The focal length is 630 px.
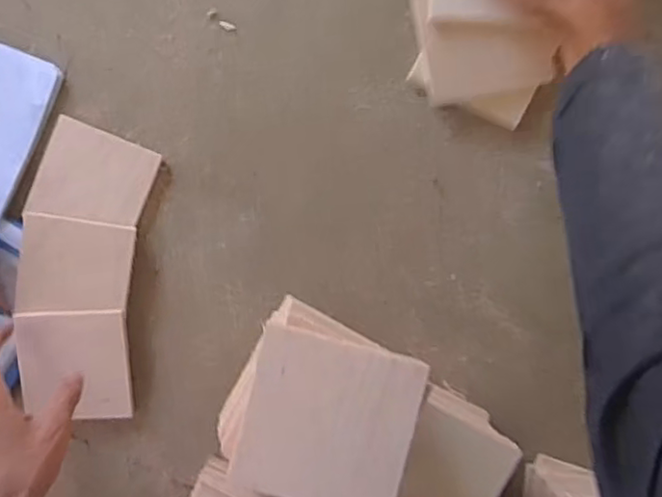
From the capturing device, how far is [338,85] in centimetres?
56.5

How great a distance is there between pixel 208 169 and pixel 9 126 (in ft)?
0.609

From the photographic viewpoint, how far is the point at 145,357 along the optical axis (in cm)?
56.1

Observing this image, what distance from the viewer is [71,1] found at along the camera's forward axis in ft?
1.764

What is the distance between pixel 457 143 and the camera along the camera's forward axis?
572mm

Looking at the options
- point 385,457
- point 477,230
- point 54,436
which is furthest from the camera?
point 477,230

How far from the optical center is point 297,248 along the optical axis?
0.571m

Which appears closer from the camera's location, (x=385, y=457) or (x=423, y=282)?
(x=385, y=457)

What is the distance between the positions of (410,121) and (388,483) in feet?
1.017

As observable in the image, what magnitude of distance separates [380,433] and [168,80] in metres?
0.354

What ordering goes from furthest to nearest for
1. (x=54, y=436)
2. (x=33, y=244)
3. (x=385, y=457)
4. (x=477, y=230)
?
1. (x=477, y=230)
2. (x=33, y=244)
3. (x=54, y=436)
4. (x=385, y=457)

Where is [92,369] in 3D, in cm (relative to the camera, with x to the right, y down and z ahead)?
(-21.6, 11.0, 54.2)

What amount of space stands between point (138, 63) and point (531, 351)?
434mm

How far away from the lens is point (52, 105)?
0.536 meters

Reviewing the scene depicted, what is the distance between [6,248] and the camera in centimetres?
53.5

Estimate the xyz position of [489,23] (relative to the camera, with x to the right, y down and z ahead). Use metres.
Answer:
(0.133, -0.197, 0.578)

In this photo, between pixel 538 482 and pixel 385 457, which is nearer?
pixel 385 457

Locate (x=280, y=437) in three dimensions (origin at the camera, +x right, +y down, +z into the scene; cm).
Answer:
(-3.2, 11.6, 38.4)

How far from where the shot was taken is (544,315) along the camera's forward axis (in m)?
0.586

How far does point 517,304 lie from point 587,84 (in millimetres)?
202

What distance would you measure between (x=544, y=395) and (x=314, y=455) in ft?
0.928

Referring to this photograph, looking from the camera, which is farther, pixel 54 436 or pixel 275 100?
pixel 275 100

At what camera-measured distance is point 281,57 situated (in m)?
0.559
